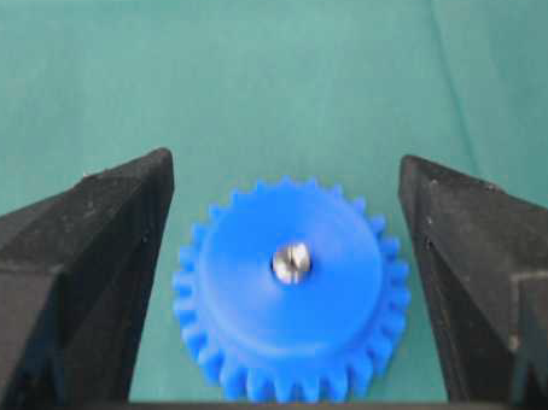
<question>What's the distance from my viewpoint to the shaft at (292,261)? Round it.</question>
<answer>around 10 in</answer>
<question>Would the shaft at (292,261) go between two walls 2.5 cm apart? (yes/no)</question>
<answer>yes</answer>
